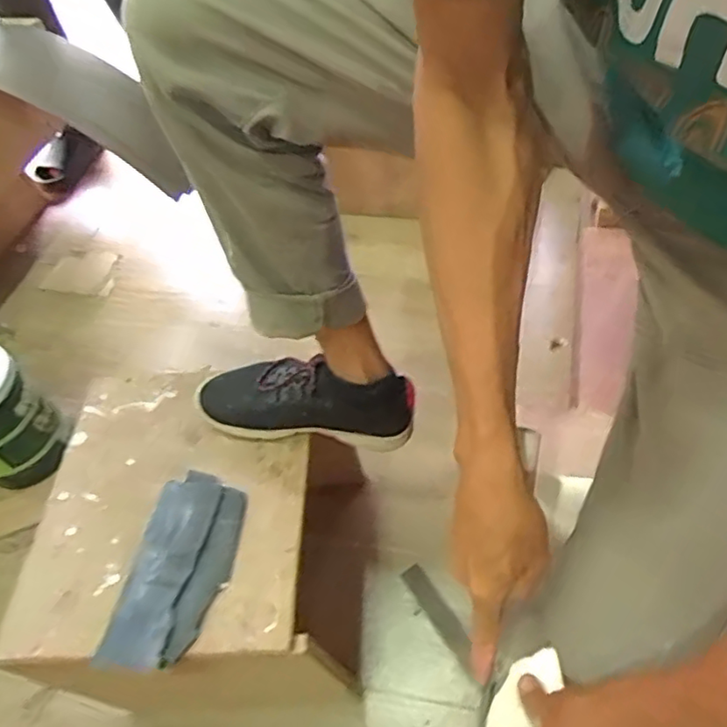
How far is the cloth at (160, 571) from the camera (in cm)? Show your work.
Endpoints: (218, 479), (139, 671)
Actual size ≈ 22.0 cm
Size in pixels = √((218 − 139)² + (671 − 479)²) = 208 px
Focal length ≈ 600 px
Depth = focal length × actual size ÷ size in pixels = 600 × 22.0 ÷ 208 = 63.5 cm
